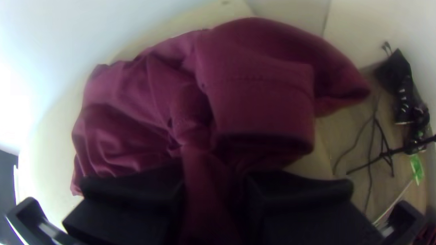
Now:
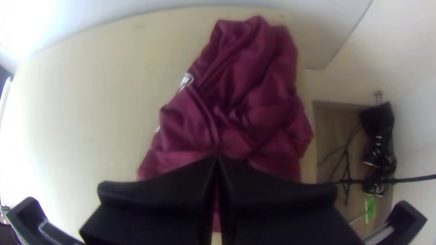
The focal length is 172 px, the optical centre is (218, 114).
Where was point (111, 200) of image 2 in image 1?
on the gripper
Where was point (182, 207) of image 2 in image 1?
on the gripper
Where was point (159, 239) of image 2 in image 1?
on the gripper
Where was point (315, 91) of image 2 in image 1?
hidden
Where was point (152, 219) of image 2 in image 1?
on the gripper
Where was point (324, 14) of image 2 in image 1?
out of view
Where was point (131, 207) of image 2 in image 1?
on the gripper
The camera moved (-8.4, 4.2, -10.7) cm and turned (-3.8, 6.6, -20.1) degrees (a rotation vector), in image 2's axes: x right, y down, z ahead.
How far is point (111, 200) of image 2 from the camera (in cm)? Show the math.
Same point in image 1: it moves with the camera, so can't triangulate
Depth: about 3.6 cm
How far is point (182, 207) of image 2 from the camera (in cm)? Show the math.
Same point in image 1: it moves with the camera, so can't triangulate
Depth: about 3.7 cm
